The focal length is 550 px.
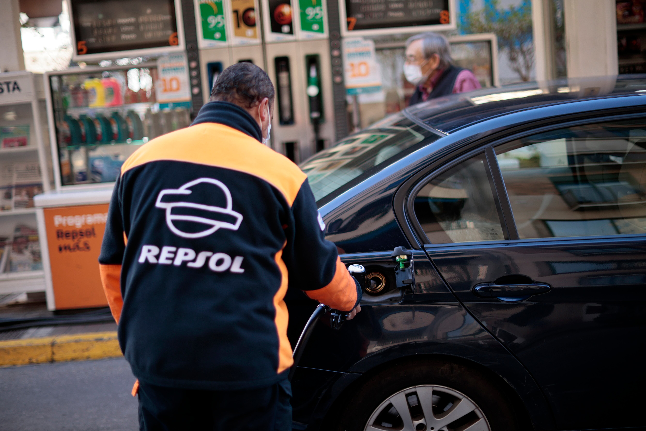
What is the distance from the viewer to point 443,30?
5031 mm

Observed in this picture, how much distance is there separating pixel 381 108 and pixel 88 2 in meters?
2.85

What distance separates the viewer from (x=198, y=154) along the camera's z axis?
4.83ft

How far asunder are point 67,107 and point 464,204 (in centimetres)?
414

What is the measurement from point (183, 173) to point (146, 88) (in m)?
3.96

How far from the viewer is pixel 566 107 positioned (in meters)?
2.16

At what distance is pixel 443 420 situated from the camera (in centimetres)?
206

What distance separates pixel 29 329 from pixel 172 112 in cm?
225

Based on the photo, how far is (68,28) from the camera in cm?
543

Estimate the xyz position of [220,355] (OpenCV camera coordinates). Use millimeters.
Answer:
(-264, 361, 1415)

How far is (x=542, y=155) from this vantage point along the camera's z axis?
7.75 feet

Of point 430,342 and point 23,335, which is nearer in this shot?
point 430,342

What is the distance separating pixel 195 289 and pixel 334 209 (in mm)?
805

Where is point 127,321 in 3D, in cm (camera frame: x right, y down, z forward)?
(-54, 29, 152)

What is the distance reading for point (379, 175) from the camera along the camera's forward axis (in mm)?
2131

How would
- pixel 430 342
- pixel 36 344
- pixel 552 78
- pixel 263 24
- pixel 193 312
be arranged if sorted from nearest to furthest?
pixel 193 312
pixel 430 342
pixel 36 344
pixel 263 24
pixel 552 78

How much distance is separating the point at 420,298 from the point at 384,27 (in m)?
3.57

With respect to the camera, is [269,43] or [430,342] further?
[269,43]

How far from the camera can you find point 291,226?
1523 mm

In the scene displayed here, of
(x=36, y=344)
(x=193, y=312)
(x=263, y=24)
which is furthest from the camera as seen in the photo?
(x=263, y=24)

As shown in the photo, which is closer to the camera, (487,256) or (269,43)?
(487,256)

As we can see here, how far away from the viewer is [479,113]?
2309mm

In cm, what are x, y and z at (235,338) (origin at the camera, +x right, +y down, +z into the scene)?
(-23, 32, 142)
